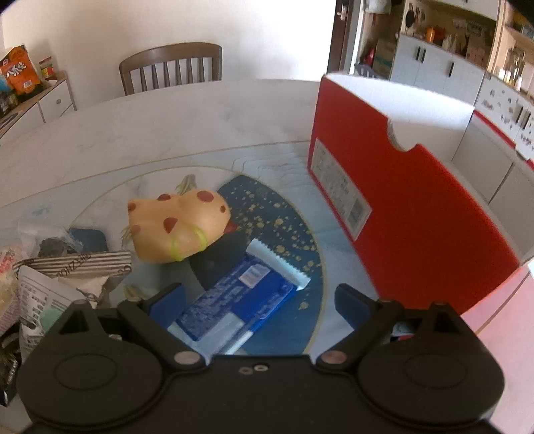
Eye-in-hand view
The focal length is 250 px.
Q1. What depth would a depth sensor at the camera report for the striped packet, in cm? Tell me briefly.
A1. Approximately 13.0 cm.

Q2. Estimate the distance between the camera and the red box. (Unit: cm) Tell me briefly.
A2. 13.5 cm from the camera.

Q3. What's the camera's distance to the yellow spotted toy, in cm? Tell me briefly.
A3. About 15.3 cm.

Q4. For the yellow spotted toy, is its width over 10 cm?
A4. No.

